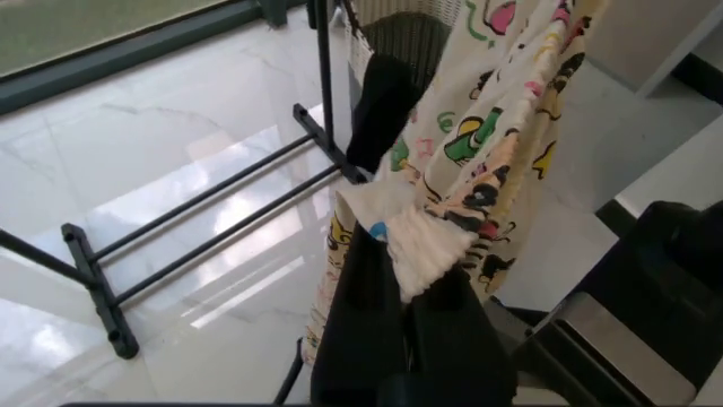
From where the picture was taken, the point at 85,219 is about 105.8 cm away.
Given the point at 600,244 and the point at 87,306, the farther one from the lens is the point at 600,244.
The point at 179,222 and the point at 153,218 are 8.0 cm apart.
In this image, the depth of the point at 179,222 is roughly 106.2 cm.
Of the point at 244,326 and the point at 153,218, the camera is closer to the point at 244,326.
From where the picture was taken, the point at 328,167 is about 116.6 cm away.
